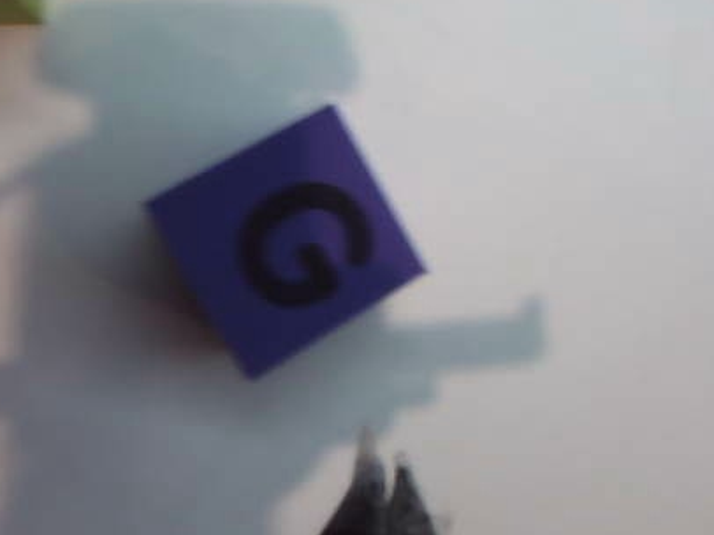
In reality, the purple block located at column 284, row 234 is 2in wide.
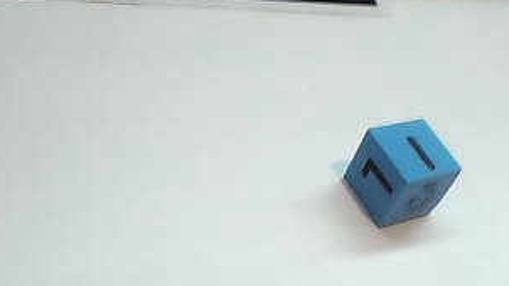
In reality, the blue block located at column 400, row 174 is 3in wide.
